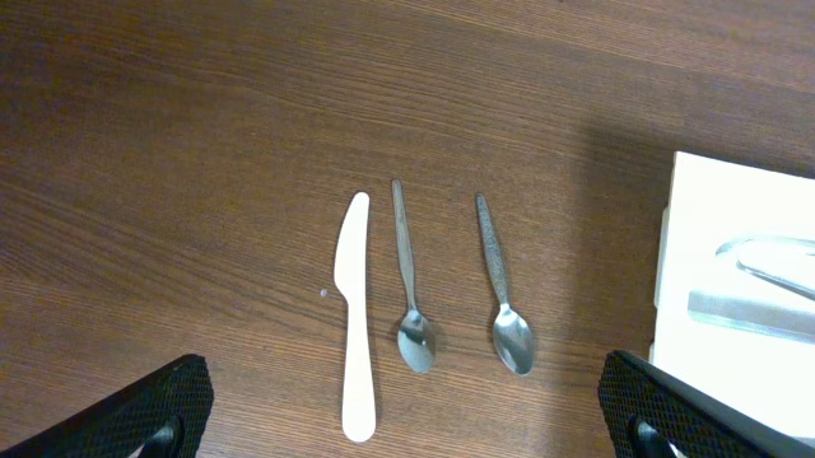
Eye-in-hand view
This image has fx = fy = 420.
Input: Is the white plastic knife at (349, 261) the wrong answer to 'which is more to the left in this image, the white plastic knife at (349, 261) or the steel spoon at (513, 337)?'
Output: no
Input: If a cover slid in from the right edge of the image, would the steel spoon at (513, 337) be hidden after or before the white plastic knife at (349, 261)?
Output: before
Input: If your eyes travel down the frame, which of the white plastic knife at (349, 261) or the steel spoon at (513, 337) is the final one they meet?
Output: the steel spoon
